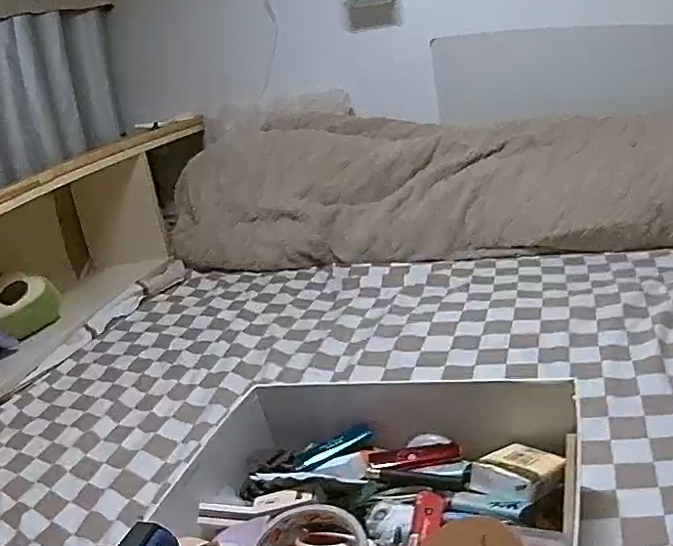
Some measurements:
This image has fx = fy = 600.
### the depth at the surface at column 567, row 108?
I'd estimate 124.7 cm.

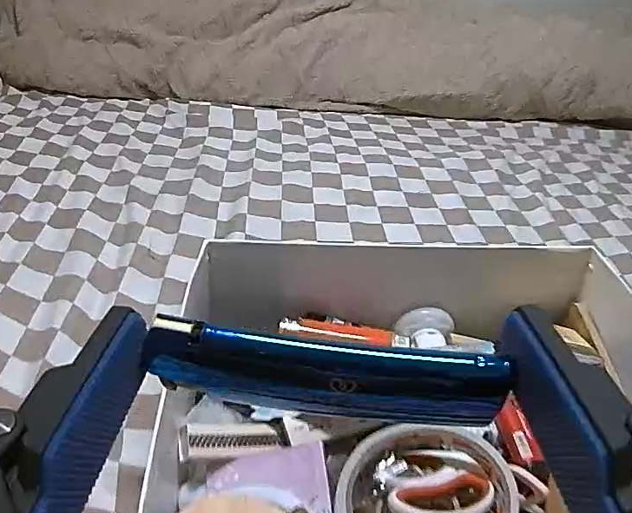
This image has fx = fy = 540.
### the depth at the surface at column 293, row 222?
I'd estimate 61.2 cm.

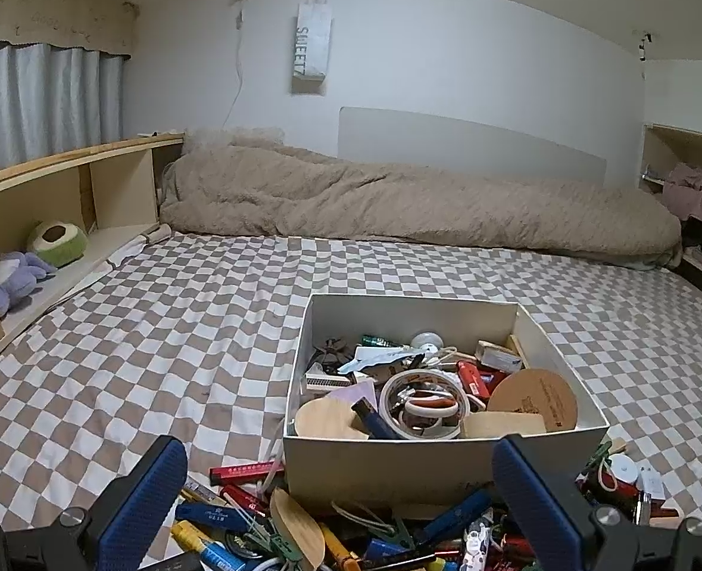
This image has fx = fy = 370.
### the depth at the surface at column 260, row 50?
I'd estimate 114.0 cm.

